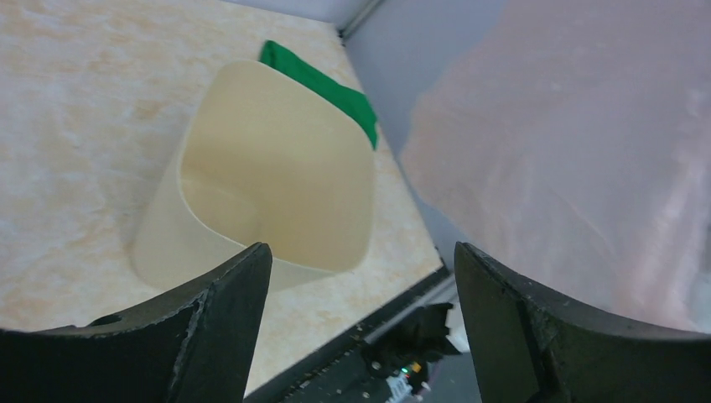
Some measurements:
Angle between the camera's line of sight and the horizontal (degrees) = 44
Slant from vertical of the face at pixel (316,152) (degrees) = 2
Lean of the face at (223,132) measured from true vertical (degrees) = 2
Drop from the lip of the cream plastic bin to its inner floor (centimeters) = 26
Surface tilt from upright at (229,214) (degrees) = 89
